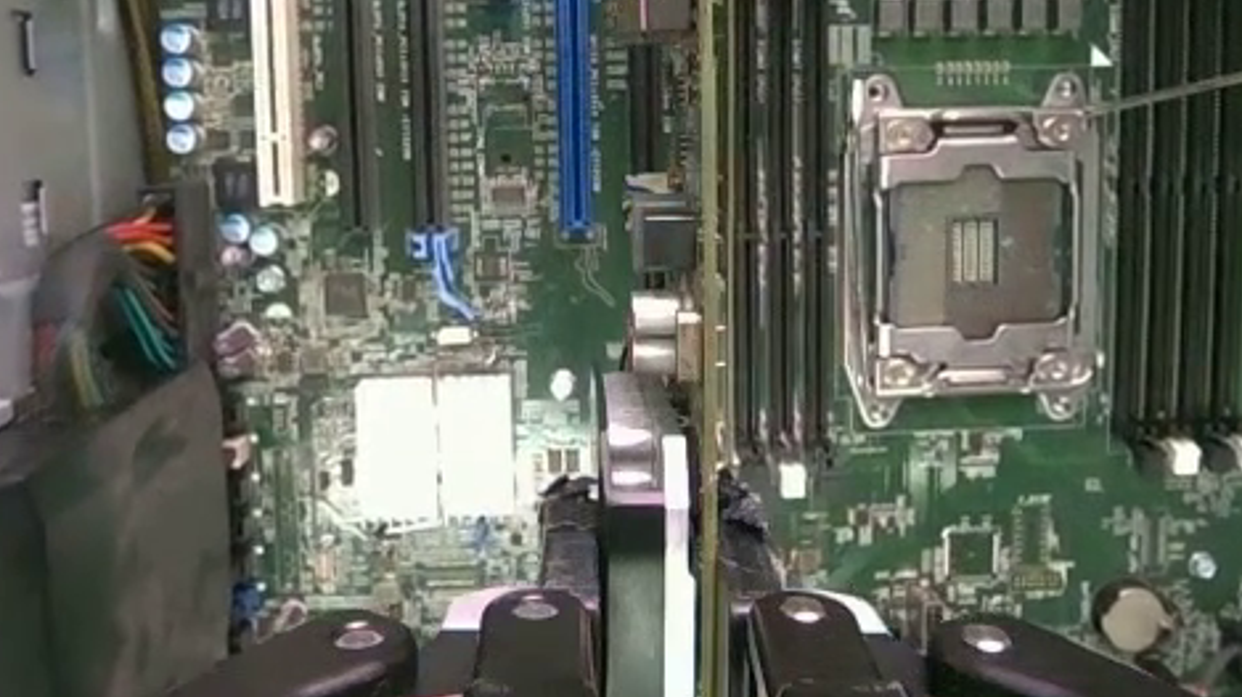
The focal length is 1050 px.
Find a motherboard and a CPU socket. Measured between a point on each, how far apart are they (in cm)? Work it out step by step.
Motherboard: at (991, 268), depth ~ 30.5 cm
CPU socket: at (967, 202), depth ~ 30.2 cm
Offset across the image ~ 2.1 cm
Depth offset = 30.5 - 30.2 = 0.3 cm
Distance = sqrt(offset across the image**2 + depth offset**2) = sqrt(2.1**2 + 0.3**2) = 2.1 cm
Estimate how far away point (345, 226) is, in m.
0.29
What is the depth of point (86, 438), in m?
0.21
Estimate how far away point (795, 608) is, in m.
0.11
